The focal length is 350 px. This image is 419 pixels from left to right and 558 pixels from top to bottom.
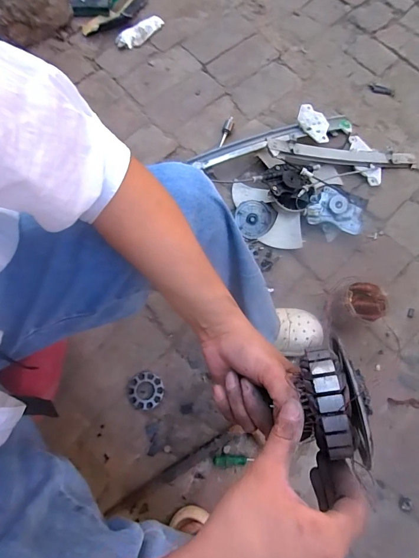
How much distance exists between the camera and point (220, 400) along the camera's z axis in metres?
0.31

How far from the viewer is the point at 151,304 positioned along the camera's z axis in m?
0.82

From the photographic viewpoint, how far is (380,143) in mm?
1005

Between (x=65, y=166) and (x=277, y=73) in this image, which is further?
(x=277, y=73)

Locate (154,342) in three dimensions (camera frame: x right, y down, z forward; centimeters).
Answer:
(-12.7, 14.8, 80.2)

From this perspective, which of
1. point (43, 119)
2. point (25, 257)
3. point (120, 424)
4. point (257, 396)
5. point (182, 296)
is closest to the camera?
point (43, 119)

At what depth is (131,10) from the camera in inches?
43.18

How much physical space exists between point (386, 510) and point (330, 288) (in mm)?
477

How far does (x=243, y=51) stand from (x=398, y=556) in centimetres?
135.6

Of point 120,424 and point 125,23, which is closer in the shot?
point 120,424

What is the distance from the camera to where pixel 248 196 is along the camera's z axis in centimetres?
91.8

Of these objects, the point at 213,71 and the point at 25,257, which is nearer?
the point at 25,257

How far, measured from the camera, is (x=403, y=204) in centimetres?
95.7

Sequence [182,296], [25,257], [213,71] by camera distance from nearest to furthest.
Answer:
[182,296]
[25,257]
[213,71]

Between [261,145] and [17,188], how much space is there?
0.80m

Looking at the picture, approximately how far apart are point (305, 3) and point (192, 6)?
382mm

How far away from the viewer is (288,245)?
880mm

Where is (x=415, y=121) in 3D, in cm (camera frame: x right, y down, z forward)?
(62.5, -47.7, 105.3)

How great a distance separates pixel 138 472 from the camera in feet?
2.36

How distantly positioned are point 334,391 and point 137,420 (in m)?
0.59

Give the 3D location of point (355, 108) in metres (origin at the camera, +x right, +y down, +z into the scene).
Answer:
(0.440, -0.515, 1.046)

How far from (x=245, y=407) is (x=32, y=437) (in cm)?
33.5

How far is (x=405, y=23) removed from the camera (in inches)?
45.22
